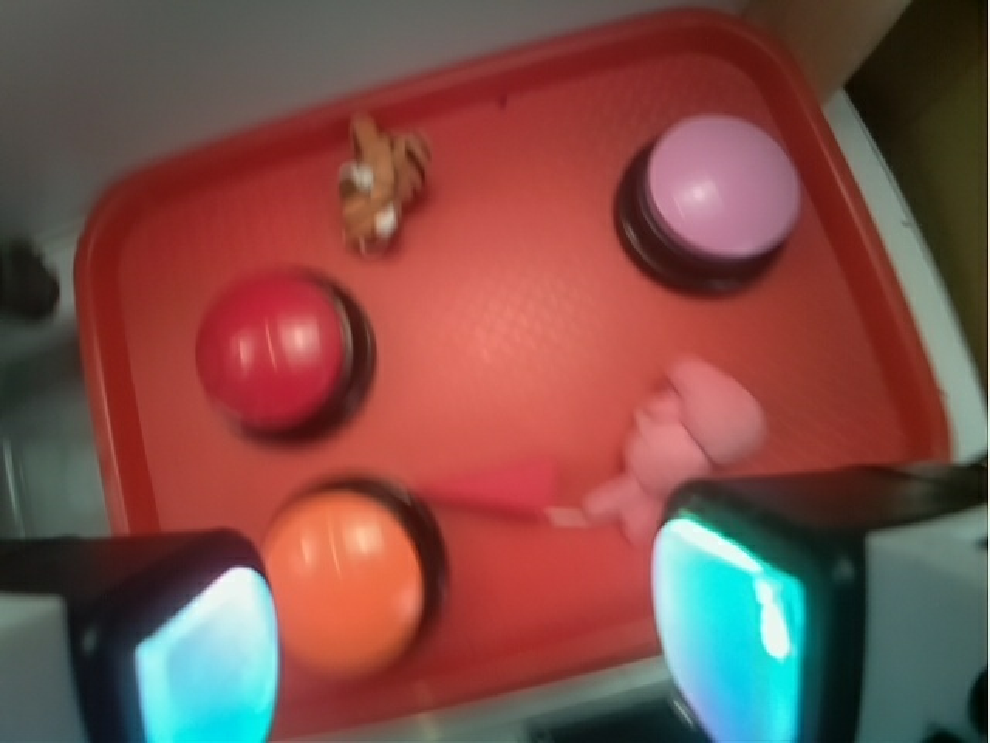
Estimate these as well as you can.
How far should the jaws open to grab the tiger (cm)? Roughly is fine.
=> roughly 4 centimetres
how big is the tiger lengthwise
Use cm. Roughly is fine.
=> Roughly 6 centimetres at its longest.
